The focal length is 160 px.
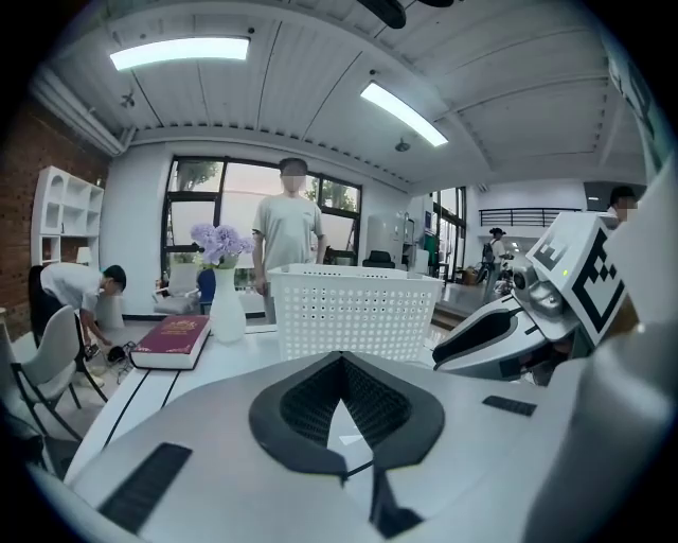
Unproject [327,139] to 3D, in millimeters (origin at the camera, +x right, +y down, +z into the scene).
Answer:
(-169, -2118, 2074)

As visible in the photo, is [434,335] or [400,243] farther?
[400,243]

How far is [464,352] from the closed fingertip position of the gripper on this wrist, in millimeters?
103

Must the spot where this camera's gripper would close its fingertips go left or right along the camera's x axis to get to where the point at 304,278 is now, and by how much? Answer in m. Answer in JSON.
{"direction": "left", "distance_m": 0.064}

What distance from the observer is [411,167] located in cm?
259.8

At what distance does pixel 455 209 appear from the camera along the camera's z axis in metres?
5.019

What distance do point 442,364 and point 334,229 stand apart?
314.8cm

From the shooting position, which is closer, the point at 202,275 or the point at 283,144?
the point at 202,275

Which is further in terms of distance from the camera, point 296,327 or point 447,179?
point 447,179

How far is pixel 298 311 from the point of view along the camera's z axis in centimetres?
27.3

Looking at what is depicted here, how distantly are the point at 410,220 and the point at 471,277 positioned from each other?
451.2cm

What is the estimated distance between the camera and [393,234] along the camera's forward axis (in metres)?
2.808

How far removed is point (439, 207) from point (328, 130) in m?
4.311

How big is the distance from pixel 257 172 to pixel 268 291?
234.4cm

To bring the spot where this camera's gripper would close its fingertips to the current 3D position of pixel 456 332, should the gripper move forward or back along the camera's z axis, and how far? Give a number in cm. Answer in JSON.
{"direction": "forward", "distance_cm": 4.2}

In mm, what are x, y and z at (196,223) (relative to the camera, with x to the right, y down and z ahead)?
(-2216, -800, 1953)

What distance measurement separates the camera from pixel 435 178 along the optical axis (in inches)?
109.16

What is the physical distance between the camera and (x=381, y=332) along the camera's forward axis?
0.297 m

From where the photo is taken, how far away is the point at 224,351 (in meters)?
0.330

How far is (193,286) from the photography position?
161.2cm

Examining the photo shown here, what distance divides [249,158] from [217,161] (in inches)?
20.76

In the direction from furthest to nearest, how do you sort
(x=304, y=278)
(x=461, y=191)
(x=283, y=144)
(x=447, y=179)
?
(x=461, y=191) → (x=447, y=179) → (x=283, y=144) → (x=304, y=278)

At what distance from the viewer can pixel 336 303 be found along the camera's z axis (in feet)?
0.907

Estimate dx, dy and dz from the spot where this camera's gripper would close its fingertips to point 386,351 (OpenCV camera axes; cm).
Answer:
(9.0, 10.6, 19.5)

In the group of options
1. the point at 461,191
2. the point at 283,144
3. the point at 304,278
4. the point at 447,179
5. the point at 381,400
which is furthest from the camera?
the point at 461,191

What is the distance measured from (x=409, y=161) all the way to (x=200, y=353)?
3.519 meters

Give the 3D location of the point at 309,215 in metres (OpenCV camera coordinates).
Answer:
(-0.217, -0.442, 1.156)
